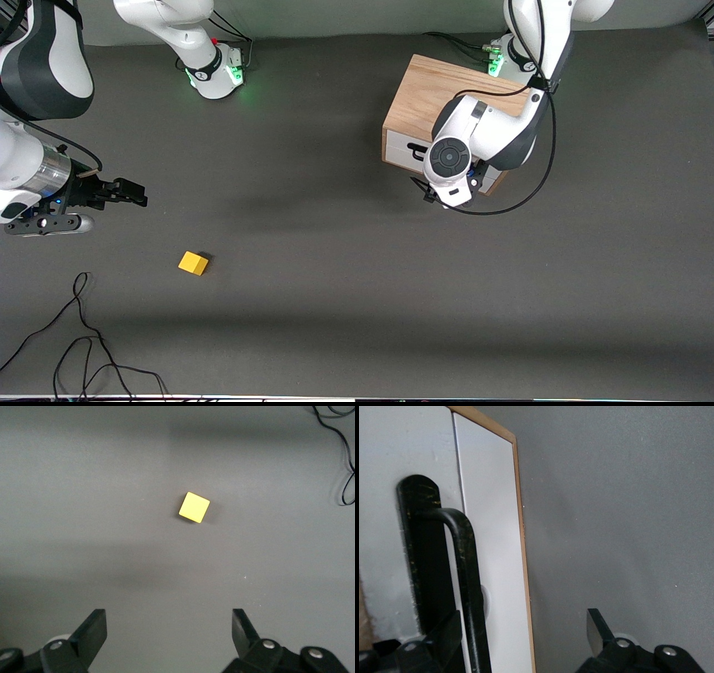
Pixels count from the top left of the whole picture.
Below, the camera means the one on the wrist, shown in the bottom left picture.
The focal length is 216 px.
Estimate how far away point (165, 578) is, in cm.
53.8
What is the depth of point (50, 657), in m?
0.10
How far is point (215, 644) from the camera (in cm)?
57.5
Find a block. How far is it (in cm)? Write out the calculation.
Pixel: (194, 506)
Edges: (188, 519), (199, 495)
Size in pixels = √((199 - 188)² + (519 - 495)²) = 26 px
True size ≈ 5.5 cm
Distance from the camera = focal length × true size / size in pixels = 216 × 5.5 / 26 = 45.7 cm
